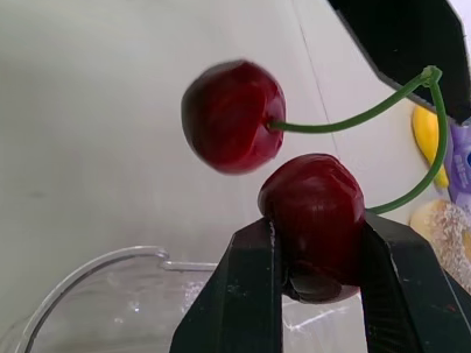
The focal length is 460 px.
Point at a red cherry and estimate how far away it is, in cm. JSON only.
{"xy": [230, 105], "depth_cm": 11.9}
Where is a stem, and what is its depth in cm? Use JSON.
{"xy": [279, 125], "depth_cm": 12.5}
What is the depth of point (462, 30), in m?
0.119
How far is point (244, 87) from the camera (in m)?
0.119
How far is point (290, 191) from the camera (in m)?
0.092
